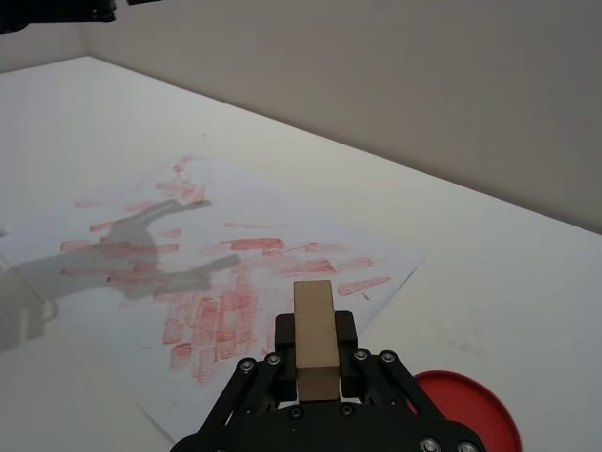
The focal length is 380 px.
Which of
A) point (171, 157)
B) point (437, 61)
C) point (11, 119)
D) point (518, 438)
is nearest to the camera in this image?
point (518, 438)

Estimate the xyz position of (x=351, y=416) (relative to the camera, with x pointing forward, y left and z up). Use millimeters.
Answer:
(106, -14, -53)

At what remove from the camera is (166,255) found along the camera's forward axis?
0.983 ft

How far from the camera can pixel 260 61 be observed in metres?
0.477

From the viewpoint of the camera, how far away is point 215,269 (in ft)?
0.941

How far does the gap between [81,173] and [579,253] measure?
463mm

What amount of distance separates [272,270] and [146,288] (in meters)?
0.090

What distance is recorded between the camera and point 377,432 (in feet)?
0.328

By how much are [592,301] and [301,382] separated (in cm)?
23.6

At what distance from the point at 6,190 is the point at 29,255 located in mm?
115

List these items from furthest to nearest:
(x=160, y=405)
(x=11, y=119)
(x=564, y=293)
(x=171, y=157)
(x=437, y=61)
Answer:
(x=11, y=119) → (x=171, y=157) → (x=437, y=61) → (x=564, y=293) → (x=160, y=405)

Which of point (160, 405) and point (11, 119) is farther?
point (11, 119)

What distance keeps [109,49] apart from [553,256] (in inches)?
29.33

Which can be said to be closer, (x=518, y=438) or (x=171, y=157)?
(x=518, y=438)

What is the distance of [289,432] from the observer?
0.102 m

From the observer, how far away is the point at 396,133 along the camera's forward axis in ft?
1.336

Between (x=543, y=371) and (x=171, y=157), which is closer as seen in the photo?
(x=543, y=371)

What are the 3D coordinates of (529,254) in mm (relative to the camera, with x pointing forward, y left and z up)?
(299, -181, -22)

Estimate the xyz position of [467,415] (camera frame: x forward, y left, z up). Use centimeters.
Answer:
(19.2, -8.5, -9.6)

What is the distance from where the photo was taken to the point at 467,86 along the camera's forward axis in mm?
347

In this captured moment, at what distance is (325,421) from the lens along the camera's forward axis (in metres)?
0.105

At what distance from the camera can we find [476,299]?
266 mm

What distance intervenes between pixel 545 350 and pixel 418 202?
0.525ft
